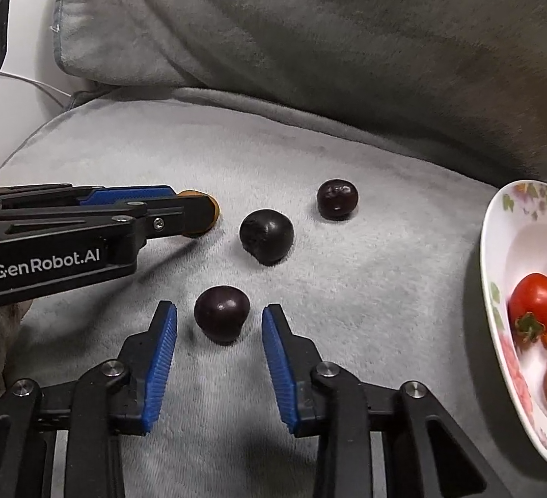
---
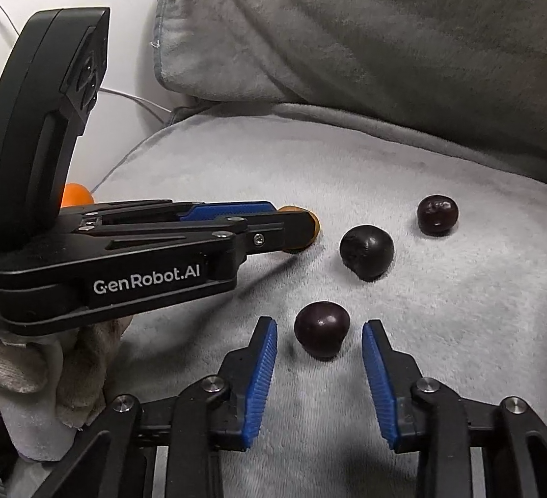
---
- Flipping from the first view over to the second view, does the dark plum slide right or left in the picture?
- Right.
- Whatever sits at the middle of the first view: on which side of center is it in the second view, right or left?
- Right.
